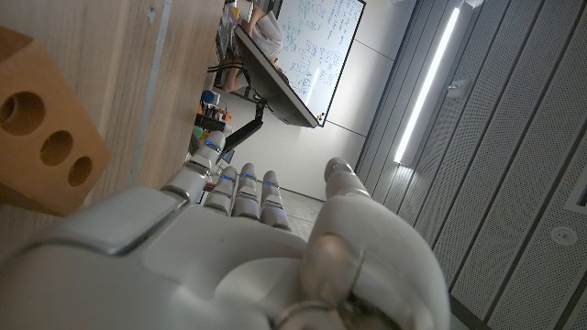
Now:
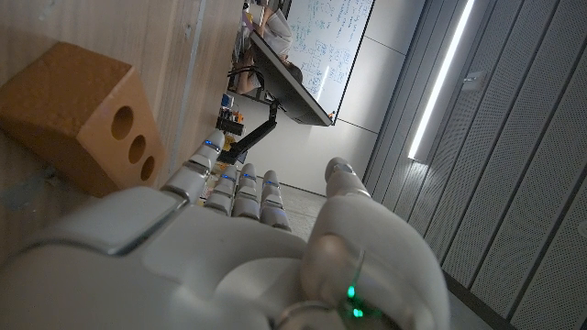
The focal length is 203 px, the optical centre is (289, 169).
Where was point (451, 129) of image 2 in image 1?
[436, 134]
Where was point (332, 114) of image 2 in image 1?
[321, 115]
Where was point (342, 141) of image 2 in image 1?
[331, 144]
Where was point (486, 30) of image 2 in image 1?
[470, 40]
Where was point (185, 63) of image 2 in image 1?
[149, 51]
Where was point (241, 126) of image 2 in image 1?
[223, 124]
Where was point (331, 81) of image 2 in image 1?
[321, 82]
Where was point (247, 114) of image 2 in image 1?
[235, 112]
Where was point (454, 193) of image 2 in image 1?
[437, 197]
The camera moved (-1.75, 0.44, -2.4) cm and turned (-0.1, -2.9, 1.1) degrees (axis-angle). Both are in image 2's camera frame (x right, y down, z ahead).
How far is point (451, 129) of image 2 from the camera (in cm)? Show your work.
In image 1: (436, 134)
Lens distortion: small
With the camera's turn undone = (436, 134) rotated by (0.1, 2.9, -1.1) degrees = (452, 129)
Parallax in x = 452 − 451 = 1 px, too small to triangulate
Depth by eye ≈ 156.8 cm
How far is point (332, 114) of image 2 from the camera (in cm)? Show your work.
In image 1: (321, 115)
Lens distortion: small
With the camera's turn undone = (321, 115) rotated by (0.1, 2.9, -1.1) degrees = (331, 113)
Parallax in x = 331 − 332 = -1 px, too small to triangulate
Depth by eye ≈ 213.6 cm
